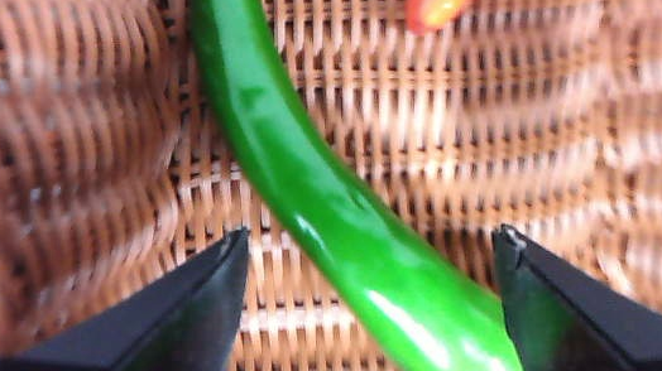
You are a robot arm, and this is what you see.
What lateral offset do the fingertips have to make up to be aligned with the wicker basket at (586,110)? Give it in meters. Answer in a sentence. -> I need to move sideways to line up with the wicker basket at (586,110), and the move is 0.069 m to the right.
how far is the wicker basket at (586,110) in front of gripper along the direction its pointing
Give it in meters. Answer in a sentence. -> Measured along the approach axis, the fingertips are short of the wicker basket at (586,110) by 0.061 m.
